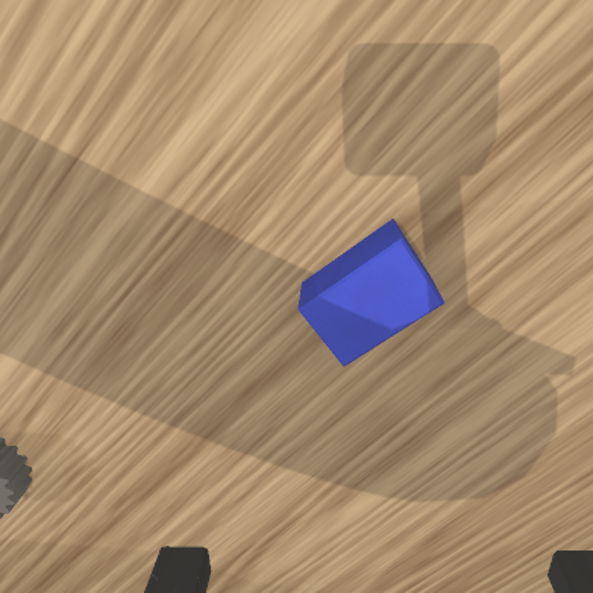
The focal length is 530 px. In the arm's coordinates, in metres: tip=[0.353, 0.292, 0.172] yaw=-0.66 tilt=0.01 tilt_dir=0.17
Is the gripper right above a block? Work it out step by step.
Block: at (369, 294)
Where the gripper would land: (352, 295)
Offset right in the picture ≈ 0.007 m
Offset up in the picture ≈ 0.001 m
Picture right, in the arm's axes = (cos(yaw), sin(yaw)) = (cos(-0.66), sin(-0.66)) = (0.790, -0.613)
Picture up, in the arm's axes = (-sin(yaw), cos(yaw)) = (0.613, 0.790)
Move = offset right * picture right + offset up * picture up = 0.007 * (0.790, -0.613) + 0.001 * (0.613, 0.790) = (0.006, -0.004) m
Goal = tip + move = (0.353, 0.292) + (0.006, -0.004) = (0.359, 0.288) m
Distance to move = sqrt(0.006^2 + (-0.004)^2) = 0.007 m
Lined up (within 0.02 m)? 0.007 < 0.02, so yes
